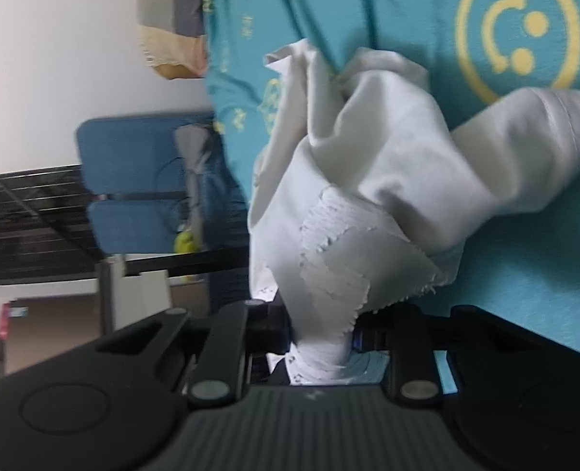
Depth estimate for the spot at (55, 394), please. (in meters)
0.05 meters from the camera.
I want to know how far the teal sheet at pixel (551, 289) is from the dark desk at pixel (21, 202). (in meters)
The distance is about 1.95 meters.
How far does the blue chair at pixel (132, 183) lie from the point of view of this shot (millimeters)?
Close to 1402 millimeters.
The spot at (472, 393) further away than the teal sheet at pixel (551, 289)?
no
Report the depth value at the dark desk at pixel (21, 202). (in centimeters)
About 141 centimeters from the camera.
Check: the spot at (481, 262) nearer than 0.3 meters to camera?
yes
